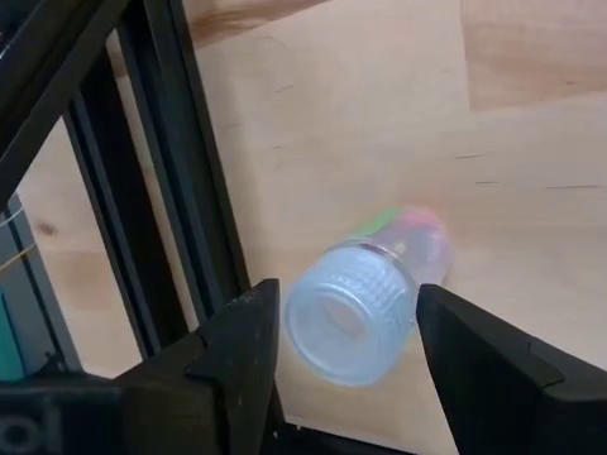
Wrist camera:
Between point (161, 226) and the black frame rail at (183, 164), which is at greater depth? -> I think point (161, 226).
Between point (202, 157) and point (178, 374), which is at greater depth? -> I think point (202, 157).
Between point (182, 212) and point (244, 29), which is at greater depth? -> I think point (182, 212).
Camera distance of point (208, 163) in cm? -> The camera is 18.2 cm from point (208, 163).
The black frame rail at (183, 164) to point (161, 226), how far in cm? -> Looks like 5.3 cm.
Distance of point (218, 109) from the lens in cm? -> Its depth is about 17.8 cm.
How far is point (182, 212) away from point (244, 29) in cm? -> approx 8.1 cm
